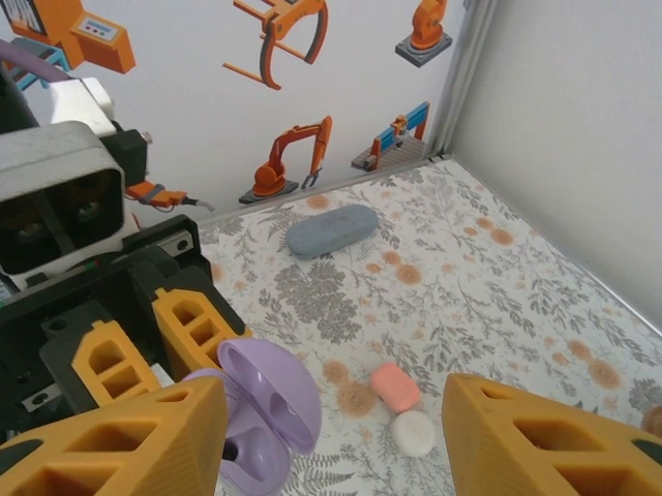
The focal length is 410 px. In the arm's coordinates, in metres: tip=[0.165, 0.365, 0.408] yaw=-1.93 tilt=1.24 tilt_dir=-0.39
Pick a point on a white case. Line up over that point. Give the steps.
White case: at (414, 432)
Spot straight below the gripper: below the image
Offset right in the image ≈ 0.120 m
Offset up in the image ≈ 0.130 m
Image right, in the arm's axes = (cos(yaw), sin(yaw)) = (cos(-1.93), sin(-1.93)) = (-0.352, -0.936)
Image up, in the arm's axes = (-sin(yaw), cos(yaw)) = (0.936, -0.352)
Move = offset right × image right + offset up × image up = 0.120 × (-0.352, -0.936) + 0.130 × (0.936, -0.352) = (0.079, -0.158) m
Target = tip + move = (0.165, 0.365) + (0.079, -0.158) = (0.244, 0.207) m
Distance to move = √(0.079² + (-0.158)²) = 0.177 m
Lined up before moving (within 0.02 m)? 0.177 ≥ 0.02, so no
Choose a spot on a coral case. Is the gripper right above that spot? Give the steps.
Coral case: at (395, 385)
Spot straight below the gripper: below the image
Offset right in the image ≈ 0.105 m
Offset up in the image ≈ 0.184 m
Image right, in the arm's axes = (cos(yaw), sin(yaw)) = (cos(-1.93), sin(-1.93)) = (-0.352, -0.936)
Image up, in the arm's axes = (-sin(yaw), cos(yaw)) = (0.936, -0.352)
Move = offset right × image right + offset up × image up = 0.105 × (-0.352, -0.936) + 0.184 × (0.936, -0.352) = (0.135, -0.163) m
Target = tip + move = (0.165, 0.365) + (0.135, -0.163) = (0.300, 0.202) m
Distance to move = √(0.135² + (-0.163)²) = 0.212 m
Lined up (within 0.02 m)? 0.212 ≥ 0.02, so no
